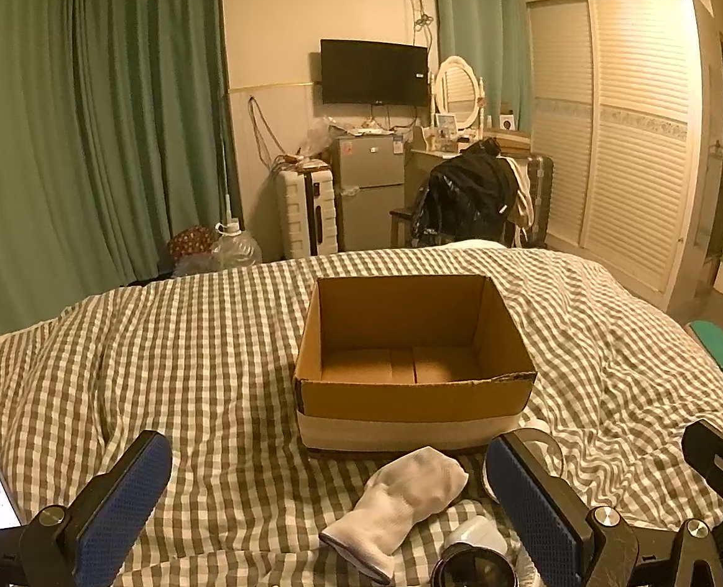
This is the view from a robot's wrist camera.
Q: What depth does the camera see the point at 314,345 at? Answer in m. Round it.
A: Around 0.43 m.
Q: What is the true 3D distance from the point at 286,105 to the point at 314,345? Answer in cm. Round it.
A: Around 215 cm.
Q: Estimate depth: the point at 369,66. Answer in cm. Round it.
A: Around 215 cm.
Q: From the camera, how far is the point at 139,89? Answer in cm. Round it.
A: Around 181 cm.
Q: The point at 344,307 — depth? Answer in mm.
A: Around 483 mm.
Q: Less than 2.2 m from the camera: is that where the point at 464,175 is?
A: Yes.
